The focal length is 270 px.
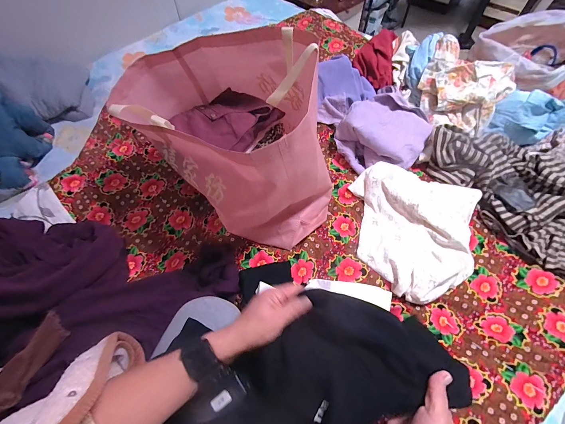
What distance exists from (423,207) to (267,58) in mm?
497

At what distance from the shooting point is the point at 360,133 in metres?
0.692

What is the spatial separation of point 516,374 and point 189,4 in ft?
5.520

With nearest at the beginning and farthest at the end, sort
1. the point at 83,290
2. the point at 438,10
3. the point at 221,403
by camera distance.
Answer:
1. the point at 221,403
2. the point at 83,290
3. the point at 438,10

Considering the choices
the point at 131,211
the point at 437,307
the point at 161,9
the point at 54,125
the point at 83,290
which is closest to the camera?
the point at 83,290

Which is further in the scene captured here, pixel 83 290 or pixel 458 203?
pixel 458 203

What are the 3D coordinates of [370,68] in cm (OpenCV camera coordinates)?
(27.6, -44.7, 84.6)

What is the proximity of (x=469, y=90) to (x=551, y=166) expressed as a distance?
270mm

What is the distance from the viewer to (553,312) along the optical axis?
0.555 m

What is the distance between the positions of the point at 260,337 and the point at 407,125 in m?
0.654

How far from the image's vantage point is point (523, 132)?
28.26 inches

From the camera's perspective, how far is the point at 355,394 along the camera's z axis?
32.7 cm

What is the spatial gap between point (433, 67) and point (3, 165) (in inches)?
47.73

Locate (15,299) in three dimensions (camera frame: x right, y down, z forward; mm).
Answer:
(-493, 161, 501)

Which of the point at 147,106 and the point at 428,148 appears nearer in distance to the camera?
the point at 147,106

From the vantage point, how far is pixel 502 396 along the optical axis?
492 mm

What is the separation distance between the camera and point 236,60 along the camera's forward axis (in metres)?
0.628

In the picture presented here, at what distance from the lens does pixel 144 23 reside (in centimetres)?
112.2

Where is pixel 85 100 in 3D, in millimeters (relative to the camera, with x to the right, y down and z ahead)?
(-667, -377, 916)

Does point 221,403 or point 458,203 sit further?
point 458,203

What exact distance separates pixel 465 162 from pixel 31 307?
3.284ft

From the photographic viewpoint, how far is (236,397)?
0.338m

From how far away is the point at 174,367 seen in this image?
0.319 metres
